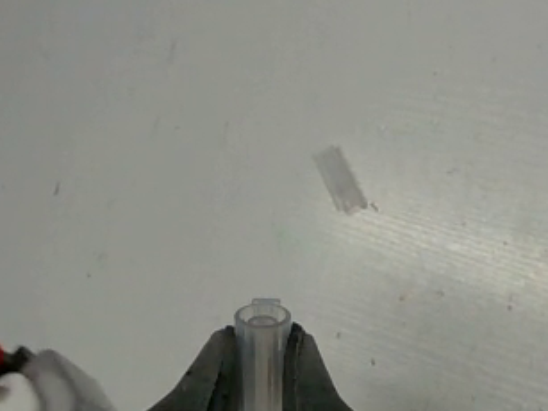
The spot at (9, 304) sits fifty-six centimetres from the camera.
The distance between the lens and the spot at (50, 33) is sixty-one centimetres.
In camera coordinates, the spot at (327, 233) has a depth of forty-one centimetres.
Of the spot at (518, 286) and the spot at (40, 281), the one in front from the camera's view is the spot at (518, 286).
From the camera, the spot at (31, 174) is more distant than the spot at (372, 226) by eighteen centimetres.
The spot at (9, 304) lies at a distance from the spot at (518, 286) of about forty centimetres.
